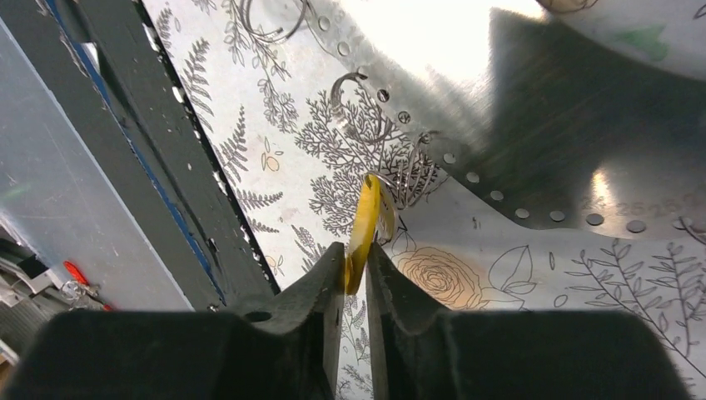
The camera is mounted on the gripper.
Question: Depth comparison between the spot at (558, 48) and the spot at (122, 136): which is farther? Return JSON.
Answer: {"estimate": "spot at (122, 136)"}

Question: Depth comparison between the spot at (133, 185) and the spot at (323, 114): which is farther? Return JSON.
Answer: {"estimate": "spot at (133, 185)"}

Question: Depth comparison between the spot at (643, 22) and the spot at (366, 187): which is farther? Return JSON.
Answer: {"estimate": "spot at (366, 187)"}

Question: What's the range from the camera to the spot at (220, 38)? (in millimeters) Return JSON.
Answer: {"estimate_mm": 140}

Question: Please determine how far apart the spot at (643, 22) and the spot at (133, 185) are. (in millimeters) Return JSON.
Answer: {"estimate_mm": 267}

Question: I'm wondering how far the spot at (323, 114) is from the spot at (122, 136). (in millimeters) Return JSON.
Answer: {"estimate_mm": 144}

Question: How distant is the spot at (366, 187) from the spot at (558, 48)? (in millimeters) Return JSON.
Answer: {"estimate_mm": 75}

